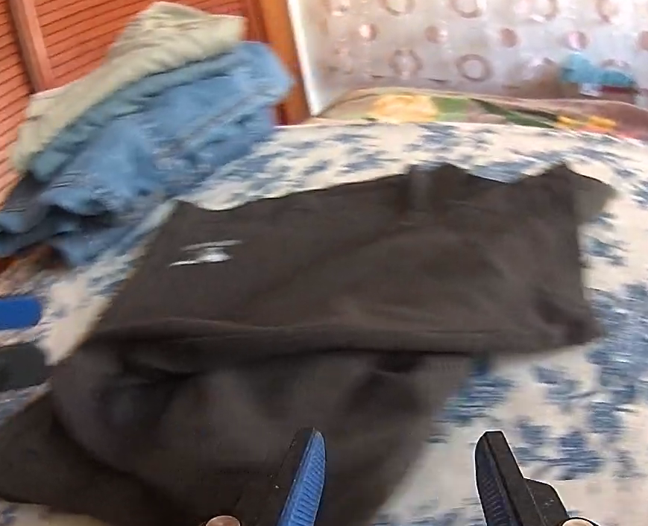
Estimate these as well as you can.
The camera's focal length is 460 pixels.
In this picture, how far from the camera is point (325, 436)? Answer in cm.
Answer:
15.2 centimeters.
What's the 3D distance point (359, 469) to point (271, 161)? Answer in cm.
Answer:
34.2 centimeters.
Is point (494, 120) farther from the camera than point (515, 135)? Yes or no?
Answer:
Yes.
What is the depth value of point (511, 142)? Answer in cm.
Answer:
36.3 centimeters.
Next, the distance between point (307, 65) and point (325, 436). Answer in cm.
Answer:
245.3 centimeters.
What's the distance from my viewpoint to point (307, 65)? Answer in cm.
Answer:
232.8 centimeters.
